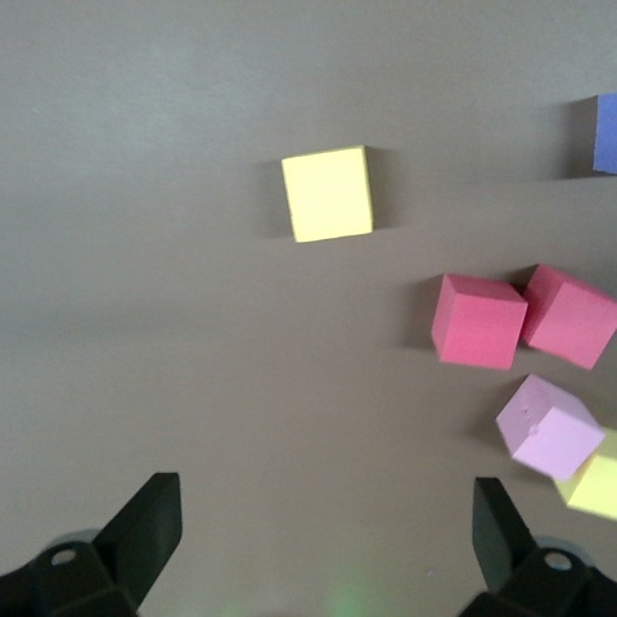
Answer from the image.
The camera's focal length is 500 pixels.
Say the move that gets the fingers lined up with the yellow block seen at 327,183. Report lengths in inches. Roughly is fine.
left: 1 inch and up: 6 inches
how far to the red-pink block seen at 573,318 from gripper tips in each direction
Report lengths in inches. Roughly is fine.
right: 7 inches, up: 1 inch and forward: 10 inches
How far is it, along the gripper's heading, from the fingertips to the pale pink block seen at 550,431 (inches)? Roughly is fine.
11 inches
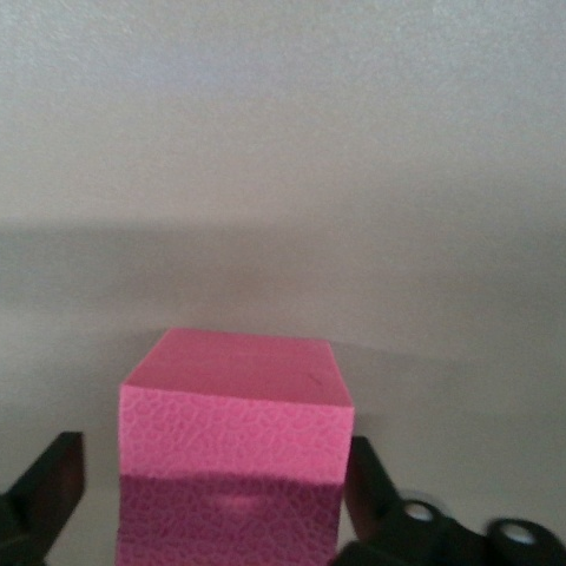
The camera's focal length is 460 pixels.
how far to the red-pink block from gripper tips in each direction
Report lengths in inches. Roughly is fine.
right: 0 inches, up: 1 inch and back: 2 inches
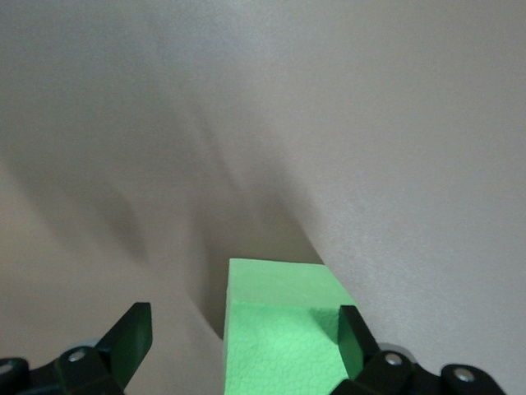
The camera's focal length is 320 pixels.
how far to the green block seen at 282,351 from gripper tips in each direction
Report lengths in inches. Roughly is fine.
right: 1 inch, down: 0 inches and back: 1 inch
